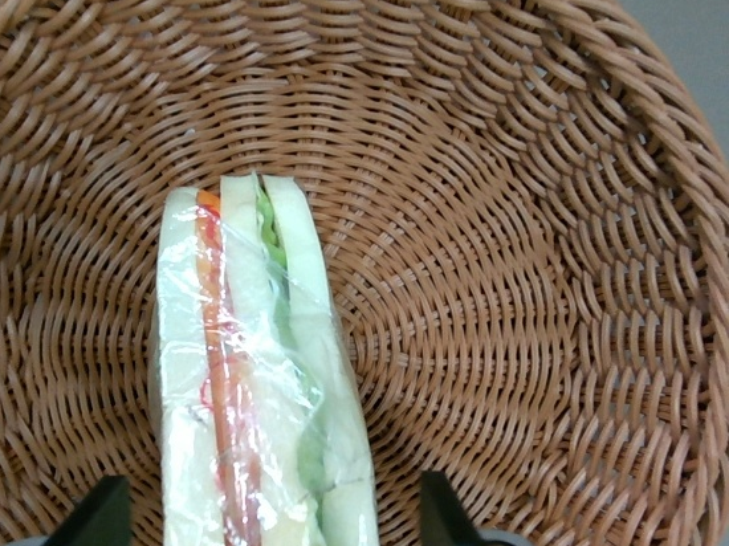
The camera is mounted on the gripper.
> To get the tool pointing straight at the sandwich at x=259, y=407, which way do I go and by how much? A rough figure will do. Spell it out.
left zero centimetres; up two centimetres
